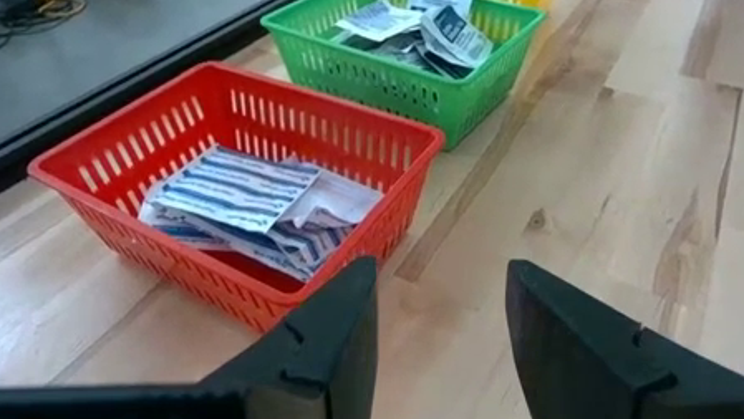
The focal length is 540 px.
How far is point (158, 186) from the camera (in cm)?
24.8
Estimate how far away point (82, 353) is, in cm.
22.7
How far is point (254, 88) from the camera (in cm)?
29.1
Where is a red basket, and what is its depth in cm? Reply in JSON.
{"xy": [224, 106], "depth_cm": 30.5}
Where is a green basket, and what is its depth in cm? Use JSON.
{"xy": [438, 100], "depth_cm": 30.5}
